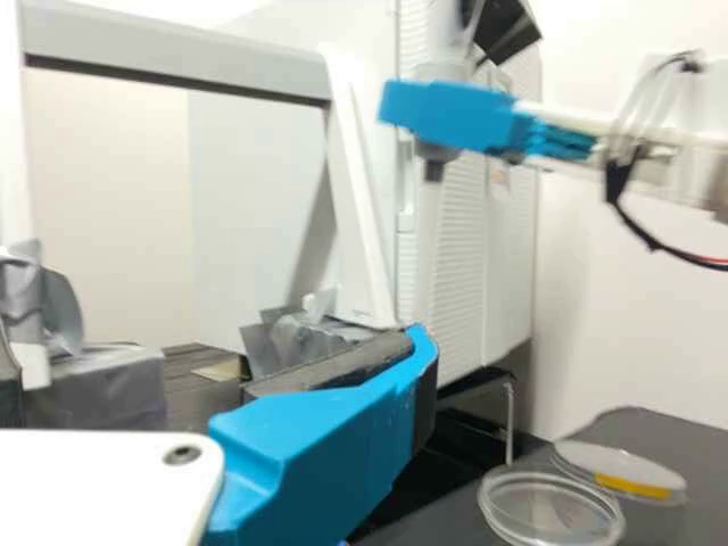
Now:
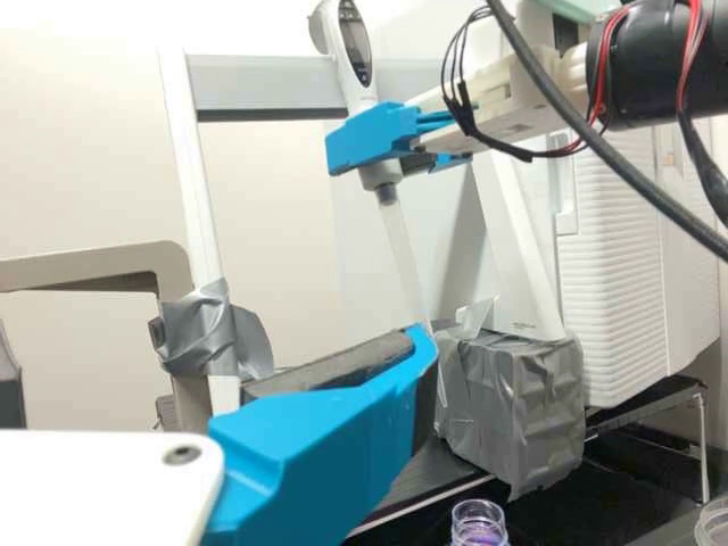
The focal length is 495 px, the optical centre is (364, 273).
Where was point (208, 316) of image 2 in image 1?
[13, 278]
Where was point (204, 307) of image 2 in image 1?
[9, 268]
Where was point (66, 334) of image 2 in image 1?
out of view
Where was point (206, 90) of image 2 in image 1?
[43, 34]
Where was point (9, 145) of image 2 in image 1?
out of view
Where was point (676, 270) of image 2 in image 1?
[496, 274]
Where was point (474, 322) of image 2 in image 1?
[319, 309]
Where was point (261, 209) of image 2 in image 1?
[112, 178]
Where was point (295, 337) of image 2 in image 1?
[141, 319]
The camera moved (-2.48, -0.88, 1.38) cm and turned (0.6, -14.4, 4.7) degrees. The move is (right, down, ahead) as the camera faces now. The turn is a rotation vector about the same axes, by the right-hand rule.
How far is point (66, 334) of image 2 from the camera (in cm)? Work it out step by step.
In image 1: out of view, so can't triangulate
Depth by eye ≈ 94.3 cm
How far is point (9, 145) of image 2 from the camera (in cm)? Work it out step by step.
In image 1: out of view, so can't triangulate
Depth by eye ≈ 90.4 cm
